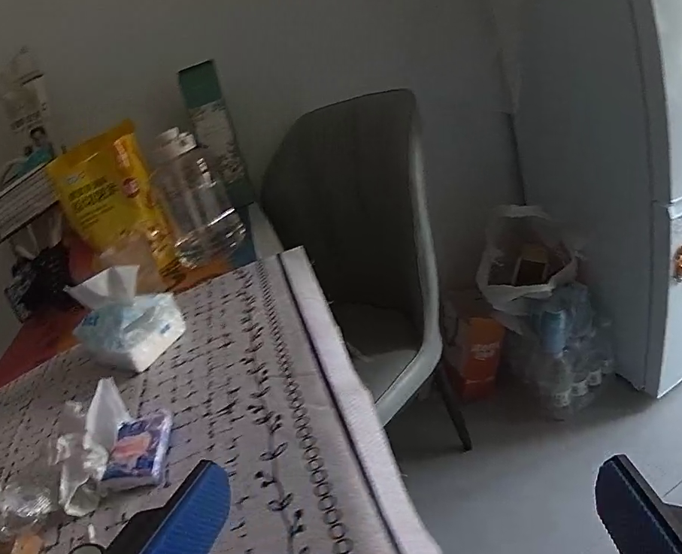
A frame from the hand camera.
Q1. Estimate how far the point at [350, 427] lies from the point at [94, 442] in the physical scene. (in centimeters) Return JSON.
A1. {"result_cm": 20.9}

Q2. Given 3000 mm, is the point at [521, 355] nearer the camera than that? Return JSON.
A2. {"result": true}

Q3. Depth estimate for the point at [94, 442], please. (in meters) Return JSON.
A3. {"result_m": 0.317}

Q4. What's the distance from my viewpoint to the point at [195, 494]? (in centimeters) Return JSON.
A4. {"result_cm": 9.3}

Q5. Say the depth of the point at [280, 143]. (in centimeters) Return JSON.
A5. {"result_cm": 111.7}

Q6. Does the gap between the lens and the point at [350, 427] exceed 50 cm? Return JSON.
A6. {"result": false}

